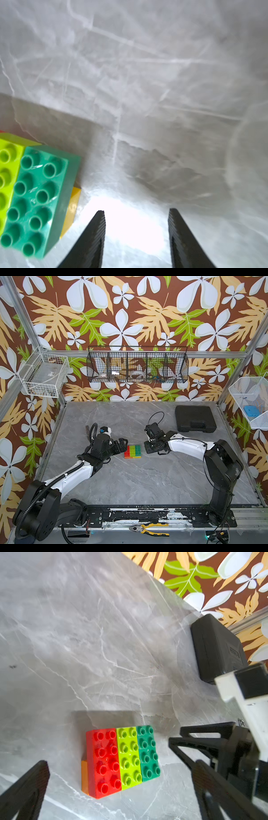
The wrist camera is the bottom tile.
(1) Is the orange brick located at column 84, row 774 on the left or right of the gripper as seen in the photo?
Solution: left
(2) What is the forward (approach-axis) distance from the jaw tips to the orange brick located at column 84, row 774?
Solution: 0.051 m
